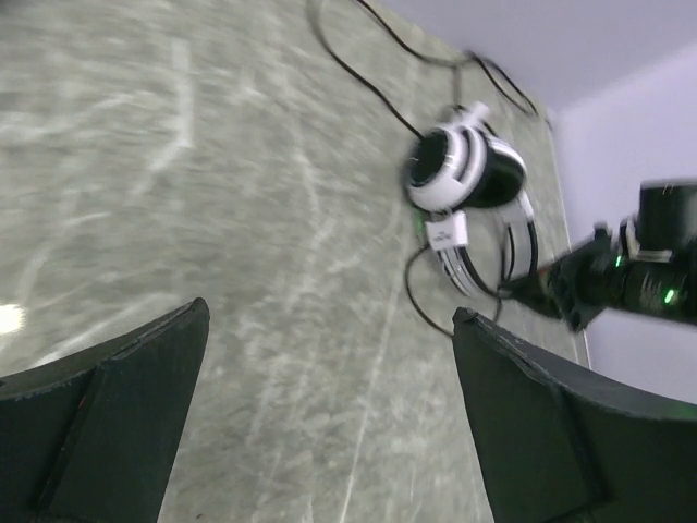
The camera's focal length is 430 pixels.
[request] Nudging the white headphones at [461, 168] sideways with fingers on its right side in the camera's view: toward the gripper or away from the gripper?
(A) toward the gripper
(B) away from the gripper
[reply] (A)
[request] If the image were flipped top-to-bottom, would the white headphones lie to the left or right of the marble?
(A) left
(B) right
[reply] (B)
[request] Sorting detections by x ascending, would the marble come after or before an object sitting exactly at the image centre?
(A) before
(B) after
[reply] (A)
